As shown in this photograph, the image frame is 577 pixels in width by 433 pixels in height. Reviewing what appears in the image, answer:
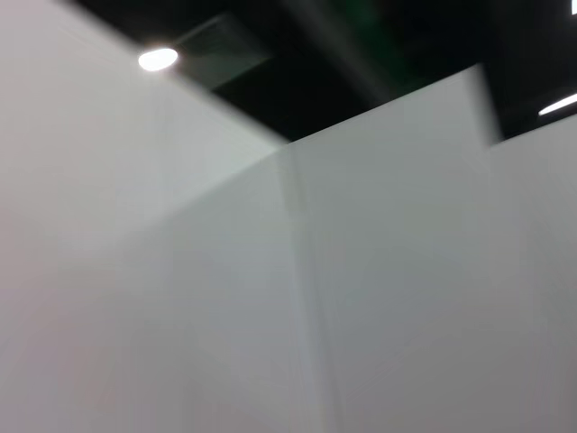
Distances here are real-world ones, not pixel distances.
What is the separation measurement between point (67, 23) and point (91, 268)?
0.966 ft

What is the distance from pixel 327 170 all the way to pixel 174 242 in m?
0.473

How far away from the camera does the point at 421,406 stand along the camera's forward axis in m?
0.913

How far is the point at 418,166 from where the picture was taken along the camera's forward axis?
3.420ft

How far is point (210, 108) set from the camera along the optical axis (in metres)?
0.924

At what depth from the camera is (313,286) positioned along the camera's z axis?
41.14 inches

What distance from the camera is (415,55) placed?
13.248 ft

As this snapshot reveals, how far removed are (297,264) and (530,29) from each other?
3635 millimetres

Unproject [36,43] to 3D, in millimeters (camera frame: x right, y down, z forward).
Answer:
(-265, -189, 598)

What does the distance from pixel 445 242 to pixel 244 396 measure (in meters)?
0.450

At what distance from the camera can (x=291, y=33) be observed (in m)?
3.453

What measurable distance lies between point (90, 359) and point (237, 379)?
26.0cm

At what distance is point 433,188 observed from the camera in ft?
3.336

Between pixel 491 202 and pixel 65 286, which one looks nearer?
pixel 65 286

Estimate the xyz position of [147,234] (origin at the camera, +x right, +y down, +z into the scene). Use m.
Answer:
(-0.168, 0.020, 0.683)

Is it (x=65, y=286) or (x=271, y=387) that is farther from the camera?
(x=271, y=387)

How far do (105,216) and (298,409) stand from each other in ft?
1.502

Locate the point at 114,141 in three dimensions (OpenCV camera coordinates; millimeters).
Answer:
(-204, -95, 673)

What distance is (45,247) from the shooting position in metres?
0.542

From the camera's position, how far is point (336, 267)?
1.037 metres

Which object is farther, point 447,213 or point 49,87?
point 447,213
